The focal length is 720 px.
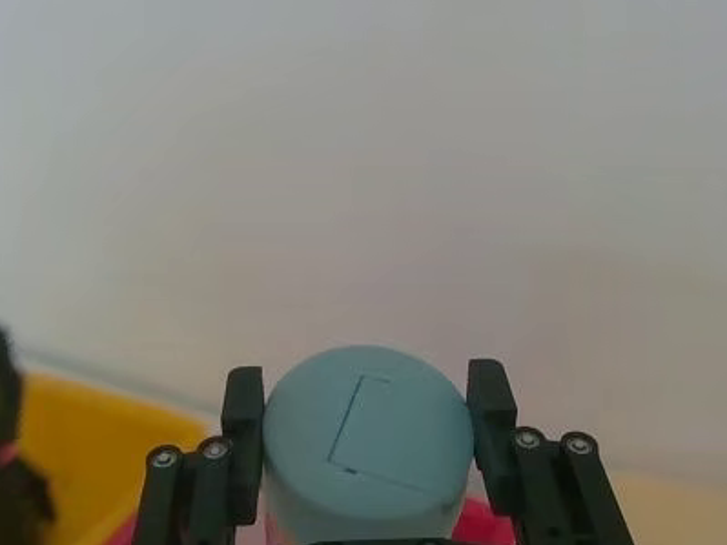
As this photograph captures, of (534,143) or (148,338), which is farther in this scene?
(148,338)

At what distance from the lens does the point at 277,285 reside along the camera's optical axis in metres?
0.482

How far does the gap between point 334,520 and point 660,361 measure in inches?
11.90

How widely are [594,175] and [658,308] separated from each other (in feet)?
0.268

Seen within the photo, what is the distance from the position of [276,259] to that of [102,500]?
0.191 m

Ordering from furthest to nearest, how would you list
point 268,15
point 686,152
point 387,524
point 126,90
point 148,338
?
point 148,338, point 126,90, point 268,15, point 686,152, point 387,524

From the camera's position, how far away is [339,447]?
0.160m

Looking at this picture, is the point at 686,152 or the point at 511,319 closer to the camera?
the point at 686,152

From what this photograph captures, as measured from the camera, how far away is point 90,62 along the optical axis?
0.463 m

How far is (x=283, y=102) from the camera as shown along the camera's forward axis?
1.381 feet

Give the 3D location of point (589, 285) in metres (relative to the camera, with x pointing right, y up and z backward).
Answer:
(0.123, -0.007, -0.397)

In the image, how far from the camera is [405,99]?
39.0 cm

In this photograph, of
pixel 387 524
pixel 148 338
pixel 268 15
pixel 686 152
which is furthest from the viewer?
pixel 148 338

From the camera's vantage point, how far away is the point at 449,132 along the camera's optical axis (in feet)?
1.276

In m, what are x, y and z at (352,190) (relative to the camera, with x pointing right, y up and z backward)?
(-0.007, 0.049, -0.428)

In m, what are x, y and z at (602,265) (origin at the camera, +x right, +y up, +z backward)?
(0.128, 0.004, -0.390)

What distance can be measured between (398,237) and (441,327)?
6.3 cm

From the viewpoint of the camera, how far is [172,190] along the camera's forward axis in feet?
1.589

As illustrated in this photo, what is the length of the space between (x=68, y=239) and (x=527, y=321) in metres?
0.352

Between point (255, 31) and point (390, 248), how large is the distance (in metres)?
0.151

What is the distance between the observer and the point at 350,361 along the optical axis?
0.178 metres

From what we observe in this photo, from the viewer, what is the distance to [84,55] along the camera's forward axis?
0.462 m

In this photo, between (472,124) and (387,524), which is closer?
(387,524)
